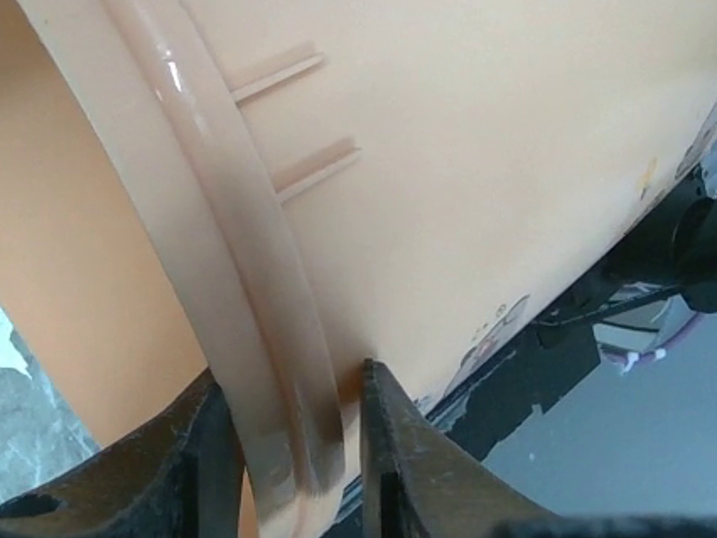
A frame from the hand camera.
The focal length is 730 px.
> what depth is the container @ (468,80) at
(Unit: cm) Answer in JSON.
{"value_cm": 14.0}
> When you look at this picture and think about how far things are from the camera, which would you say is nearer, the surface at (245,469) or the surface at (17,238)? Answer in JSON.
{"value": "surface at (245,469)"}
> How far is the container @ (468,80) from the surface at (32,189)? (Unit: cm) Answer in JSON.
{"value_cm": 17.5}
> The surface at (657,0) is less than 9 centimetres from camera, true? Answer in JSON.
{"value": false}
